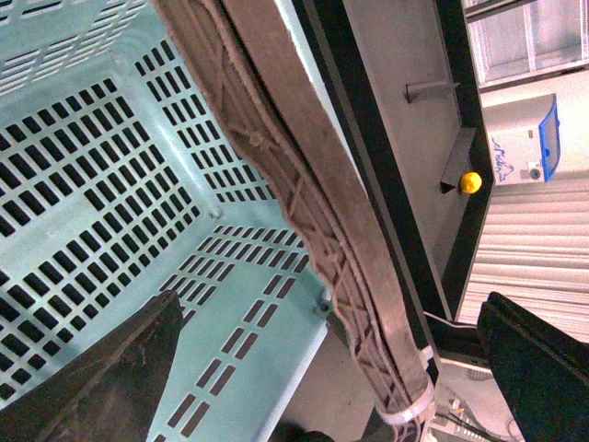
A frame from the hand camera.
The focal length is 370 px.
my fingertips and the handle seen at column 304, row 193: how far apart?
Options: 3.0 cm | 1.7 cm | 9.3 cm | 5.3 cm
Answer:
3.0 cm
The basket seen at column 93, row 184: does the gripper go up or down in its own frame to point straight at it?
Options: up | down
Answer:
down
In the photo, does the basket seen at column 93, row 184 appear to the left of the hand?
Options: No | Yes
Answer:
Yes
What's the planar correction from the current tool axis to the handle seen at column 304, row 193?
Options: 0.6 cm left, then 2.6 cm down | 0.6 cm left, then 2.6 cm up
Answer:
0.6 cm left, then 2.6 cm up
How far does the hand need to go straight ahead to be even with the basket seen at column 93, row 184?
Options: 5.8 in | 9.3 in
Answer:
9.3 in
